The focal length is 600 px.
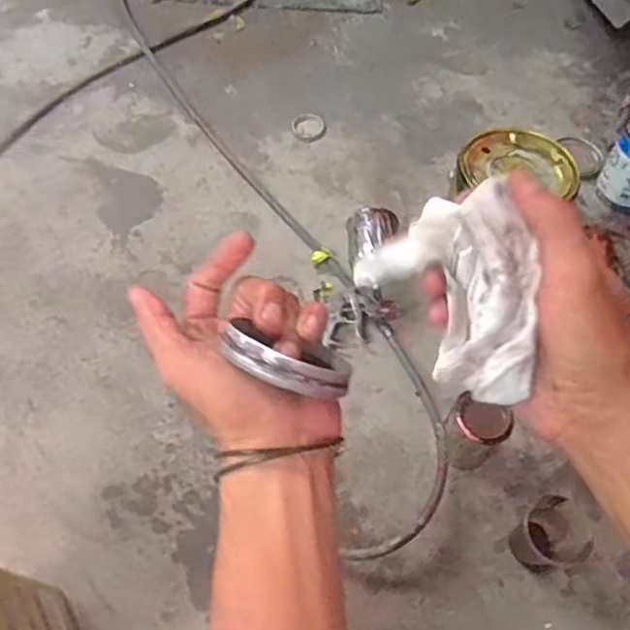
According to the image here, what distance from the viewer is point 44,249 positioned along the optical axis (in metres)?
0.98

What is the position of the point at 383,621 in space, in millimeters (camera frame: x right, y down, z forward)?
(81, 365, 712)

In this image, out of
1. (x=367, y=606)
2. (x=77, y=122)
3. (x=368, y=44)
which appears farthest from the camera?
(x=368, y=44)

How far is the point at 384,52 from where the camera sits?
1312 millimetres

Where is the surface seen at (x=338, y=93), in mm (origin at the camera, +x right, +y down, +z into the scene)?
(48, -449, 1214)

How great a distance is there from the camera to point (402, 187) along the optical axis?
3.547ft

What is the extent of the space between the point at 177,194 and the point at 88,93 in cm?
32.6

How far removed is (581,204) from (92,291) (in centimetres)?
86.5

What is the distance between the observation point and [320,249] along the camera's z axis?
971 millimetres

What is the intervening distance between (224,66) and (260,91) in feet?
0.34

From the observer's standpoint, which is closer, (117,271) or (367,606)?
(367,606)

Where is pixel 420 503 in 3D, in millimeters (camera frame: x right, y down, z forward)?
(135, 242, 769)

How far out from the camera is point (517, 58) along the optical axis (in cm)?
129.7

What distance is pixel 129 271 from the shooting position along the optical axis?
958 millimetres

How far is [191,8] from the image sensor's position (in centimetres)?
137.3

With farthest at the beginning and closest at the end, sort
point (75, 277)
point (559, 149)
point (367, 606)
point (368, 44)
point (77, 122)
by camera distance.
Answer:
point (368, 44)
point (77, 122)
point (75, 277)
point (559, 149)
point (367, 606)

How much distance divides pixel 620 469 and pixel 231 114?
1.04m

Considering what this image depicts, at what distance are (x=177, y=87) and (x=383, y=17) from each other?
523 mm

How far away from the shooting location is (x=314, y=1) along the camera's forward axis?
4.598 feet

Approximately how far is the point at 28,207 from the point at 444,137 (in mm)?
772

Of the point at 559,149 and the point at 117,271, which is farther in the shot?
the point at 117,271

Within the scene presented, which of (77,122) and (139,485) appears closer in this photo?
(139,485)

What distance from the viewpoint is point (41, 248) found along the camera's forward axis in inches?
38.54
